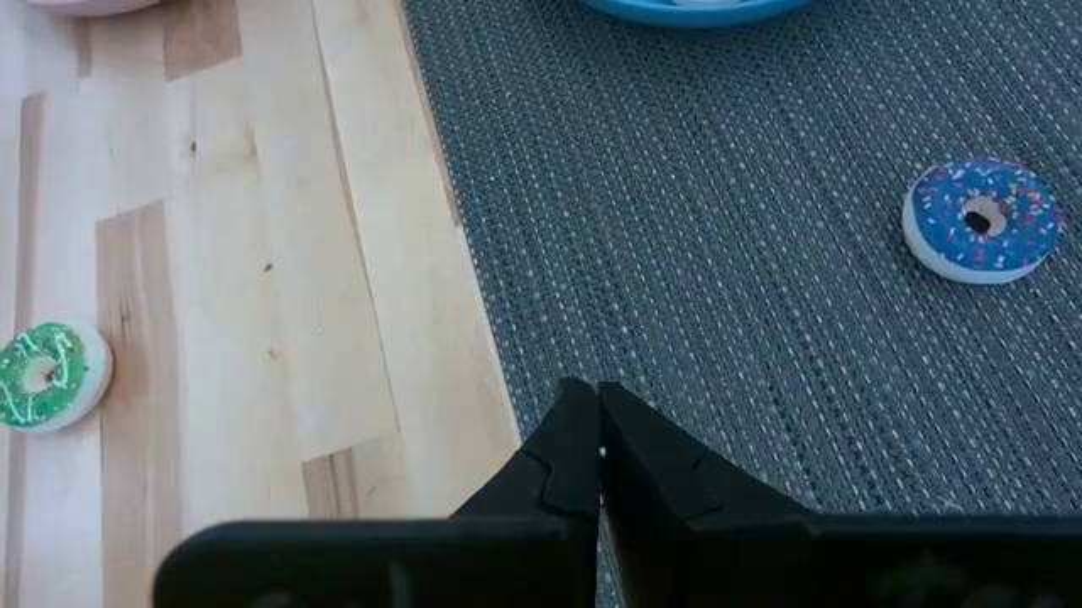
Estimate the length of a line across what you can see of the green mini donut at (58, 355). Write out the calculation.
Real size ~ 4.6 cm
Edges: (56, 323), (56, 429)
Apparent size = 429 - 323 = 106 px
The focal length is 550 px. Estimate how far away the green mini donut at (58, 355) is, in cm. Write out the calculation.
Depth = focal length * real size / apparent size = 550 * 4.6 / 106 = 23.9 cm
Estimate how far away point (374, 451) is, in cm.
22.1
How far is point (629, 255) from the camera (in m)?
0.230
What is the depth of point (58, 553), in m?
0.226
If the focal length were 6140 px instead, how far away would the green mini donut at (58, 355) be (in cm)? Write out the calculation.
Depth = focal length * real size / apparent size = 6140 * 4.6 / 106 = 266.5 cm
